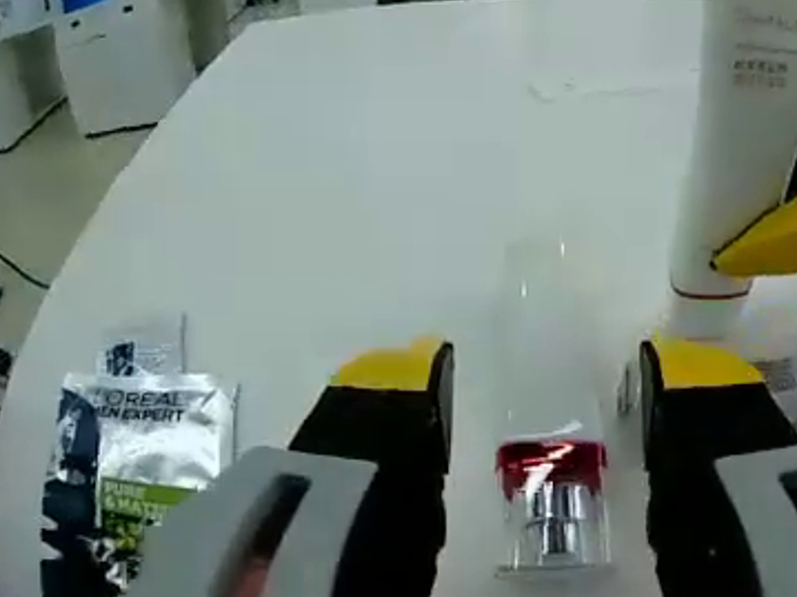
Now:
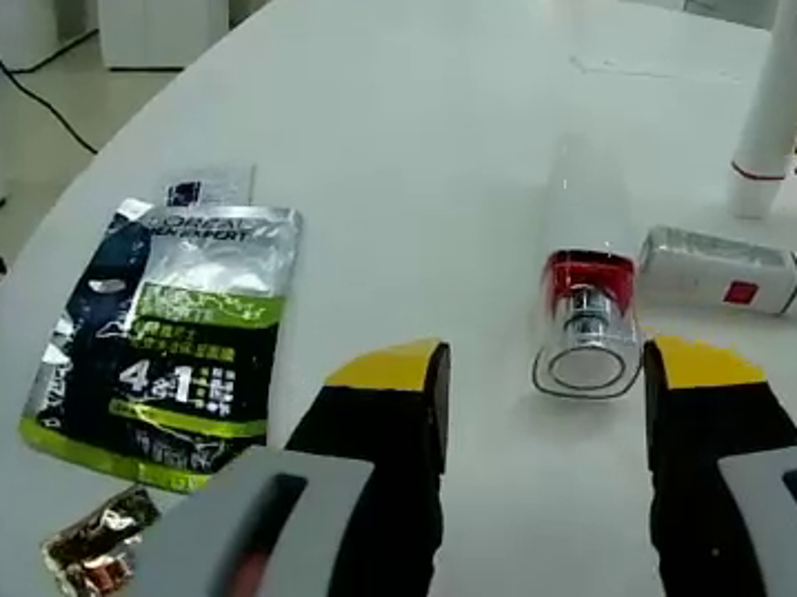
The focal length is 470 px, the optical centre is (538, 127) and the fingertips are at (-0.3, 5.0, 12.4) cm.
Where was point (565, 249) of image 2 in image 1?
[515, 442]
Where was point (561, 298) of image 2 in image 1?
[518, 494]
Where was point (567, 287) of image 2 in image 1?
[521, 483]
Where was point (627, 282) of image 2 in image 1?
[596, 462]
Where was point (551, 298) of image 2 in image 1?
[508, 491]
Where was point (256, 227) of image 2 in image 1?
[191, 401]
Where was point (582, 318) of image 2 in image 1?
[543, 523]
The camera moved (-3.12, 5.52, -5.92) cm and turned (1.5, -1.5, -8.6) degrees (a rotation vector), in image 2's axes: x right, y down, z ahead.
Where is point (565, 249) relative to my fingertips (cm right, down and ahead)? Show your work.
Same point in image 1: (515, 442)
Lens distortion: too large to triangulate
Depth by eye ≈ 18.8 cm
Right of the camera = (x − centre x) × depth / focal length = (565 − 538) × 18.8 / 470 = 1.1 cm
Down from the camera = (y − centre y) × depth / focal length = (249 − 127) × 18.8 / 470 = 4.9 cm
Offset = (right, down, depth) − fingertips = (1.1, 4.9, 18.8) − (-0.3, 5.0, 12.4) = (1.4, -0.1, 6.4) cm
Between the fingers? no
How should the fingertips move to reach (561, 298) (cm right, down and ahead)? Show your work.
Same point in image 1: (518, 494)
Lens distortion: too large to triangulate
Depth by eye ≈ 17.1 cm
Right of the camera ≈ 0.9 cm
Down from the camera ≈ 6.5 cm
Offset = (right, down, depth) − fingertips = (0.9, 6.5, 17.1) − (-0.3, 5.0, 12.4) = (1.2, 1.5, 4.7) cm
Between the fingers? no
